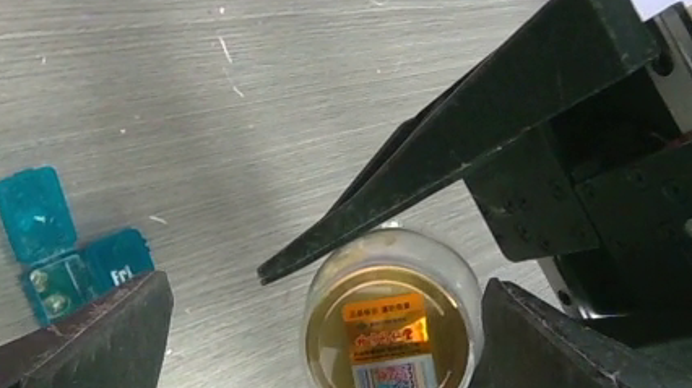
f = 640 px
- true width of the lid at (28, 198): 2.8 centimeters
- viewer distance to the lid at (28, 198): 27.7 centimeters
